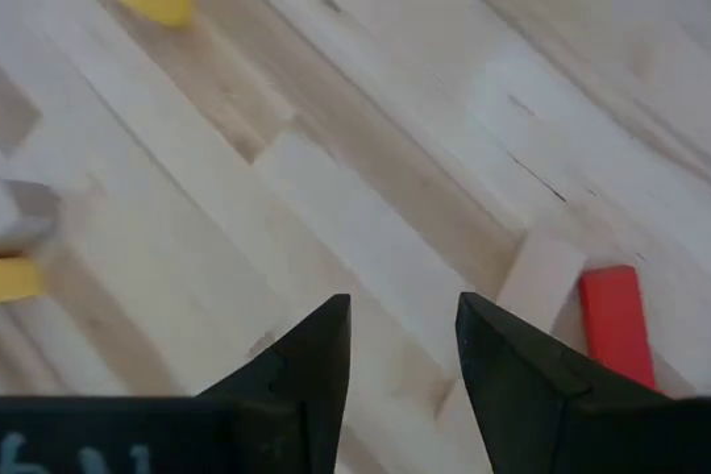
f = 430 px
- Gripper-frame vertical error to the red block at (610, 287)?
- Go 3.7cm down.
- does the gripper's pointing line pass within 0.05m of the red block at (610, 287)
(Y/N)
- N
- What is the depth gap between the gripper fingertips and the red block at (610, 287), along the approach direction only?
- That'd be 8.8cm.
